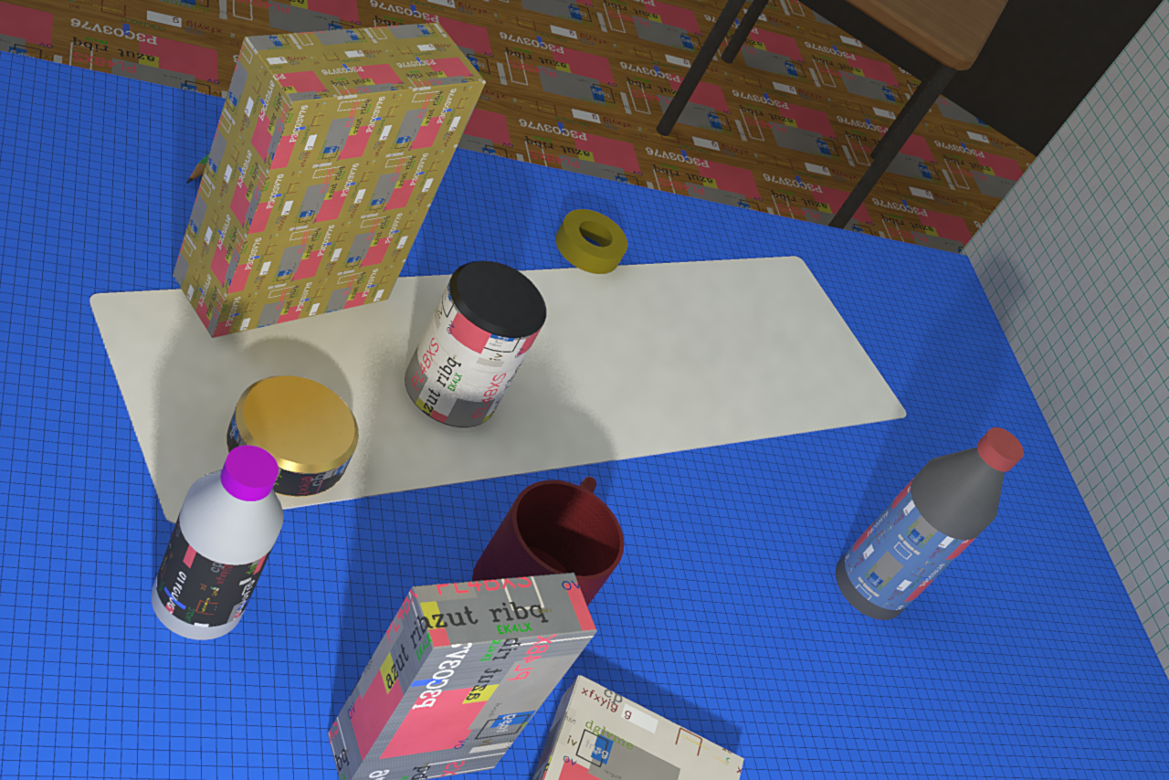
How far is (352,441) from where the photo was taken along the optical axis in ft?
3.304

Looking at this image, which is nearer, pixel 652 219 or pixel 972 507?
pixel 972 507

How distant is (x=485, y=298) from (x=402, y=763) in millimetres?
335

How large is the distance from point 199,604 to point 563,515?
0.868 ft

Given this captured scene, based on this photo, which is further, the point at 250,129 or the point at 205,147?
the point at 205,147

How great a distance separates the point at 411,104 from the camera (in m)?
0.987

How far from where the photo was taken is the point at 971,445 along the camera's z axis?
53.15 inches

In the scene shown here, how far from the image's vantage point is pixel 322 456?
3.243 feet

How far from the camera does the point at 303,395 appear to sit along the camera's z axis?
1016mm

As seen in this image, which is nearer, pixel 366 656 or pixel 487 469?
pixel 366 656

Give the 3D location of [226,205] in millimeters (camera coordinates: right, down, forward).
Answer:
(-244, -126, 1006)

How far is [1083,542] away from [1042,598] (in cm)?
10.3

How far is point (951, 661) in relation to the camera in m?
1.156

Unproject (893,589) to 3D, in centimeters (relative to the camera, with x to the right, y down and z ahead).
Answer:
(23.6, 15.2, 112.6)

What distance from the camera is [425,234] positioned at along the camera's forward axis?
123.5 centimetres

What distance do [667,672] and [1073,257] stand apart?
651mm

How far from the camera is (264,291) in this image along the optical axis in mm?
1056
